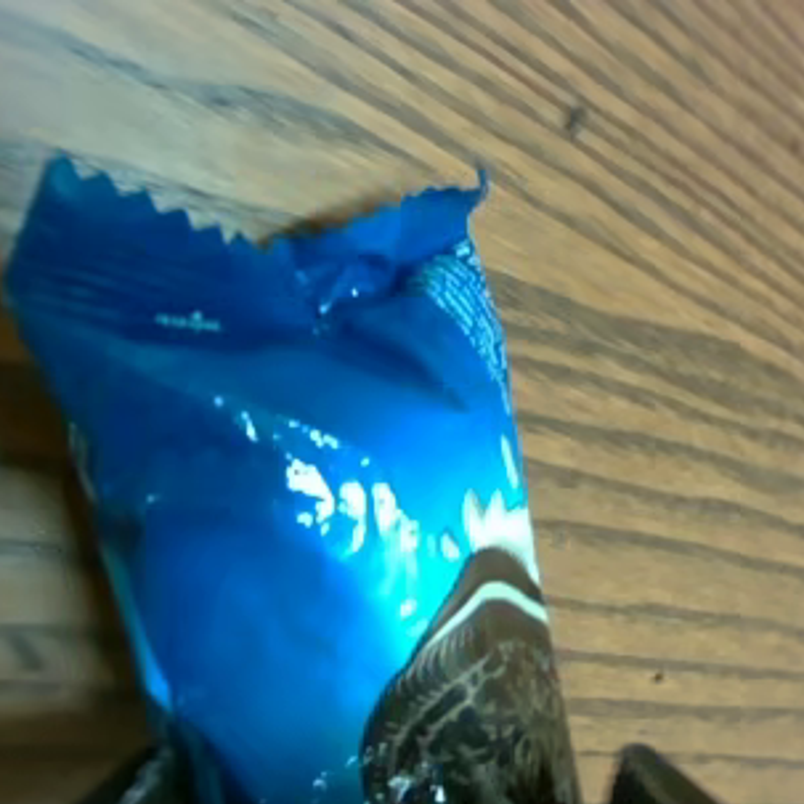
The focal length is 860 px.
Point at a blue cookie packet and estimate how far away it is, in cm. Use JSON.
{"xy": [309, 574], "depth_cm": 7.6}
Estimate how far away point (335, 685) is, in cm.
7.8
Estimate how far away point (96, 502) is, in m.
0.081
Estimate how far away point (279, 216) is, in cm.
10.8
